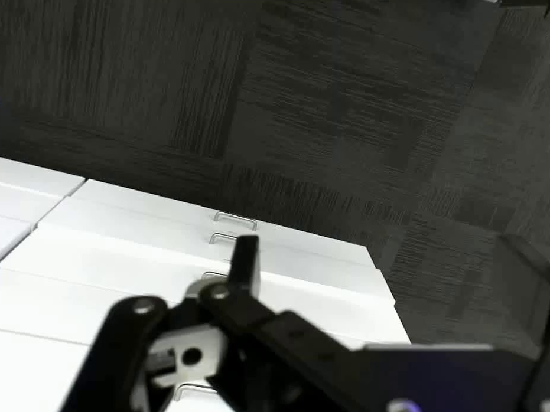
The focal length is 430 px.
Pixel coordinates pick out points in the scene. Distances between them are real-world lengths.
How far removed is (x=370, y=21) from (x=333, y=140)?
340 mm

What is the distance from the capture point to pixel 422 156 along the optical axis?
4.329 feet

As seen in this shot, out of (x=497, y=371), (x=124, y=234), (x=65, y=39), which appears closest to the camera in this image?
(x=497, y=371)

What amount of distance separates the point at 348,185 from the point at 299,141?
212mm

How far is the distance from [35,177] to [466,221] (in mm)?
1281

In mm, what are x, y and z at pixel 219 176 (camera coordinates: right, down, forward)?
(-167, -90, 1321)

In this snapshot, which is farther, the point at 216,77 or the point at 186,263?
the point at 216,77

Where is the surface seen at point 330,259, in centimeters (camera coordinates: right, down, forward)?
(15.0, 14.4, 116.2)

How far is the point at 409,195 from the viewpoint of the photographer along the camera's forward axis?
137.2cm

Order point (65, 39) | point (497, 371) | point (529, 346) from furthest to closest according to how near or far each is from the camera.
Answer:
1. point (529, 346)
2. point (65, 39)
3. point (497, 371)

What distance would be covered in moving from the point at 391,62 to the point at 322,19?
0.228 m

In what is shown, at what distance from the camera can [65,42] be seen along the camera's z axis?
1.161 m

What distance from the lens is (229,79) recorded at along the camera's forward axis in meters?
1.209

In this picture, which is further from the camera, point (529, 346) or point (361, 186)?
point (529, 346)

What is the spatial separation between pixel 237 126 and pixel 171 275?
54.1 cm

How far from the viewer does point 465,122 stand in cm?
128.0

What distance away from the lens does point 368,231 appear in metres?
1.418

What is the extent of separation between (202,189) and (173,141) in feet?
0.549

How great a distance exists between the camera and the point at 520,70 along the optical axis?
4.003ft

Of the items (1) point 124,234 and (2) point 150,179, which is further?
(2) point 150,179

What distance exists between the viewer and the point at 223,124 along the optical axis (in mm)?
1259

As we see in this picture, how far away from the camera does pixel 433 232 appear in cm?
143.0

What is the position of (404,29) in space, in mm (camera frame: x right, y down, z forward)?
(355, -481, 1167)
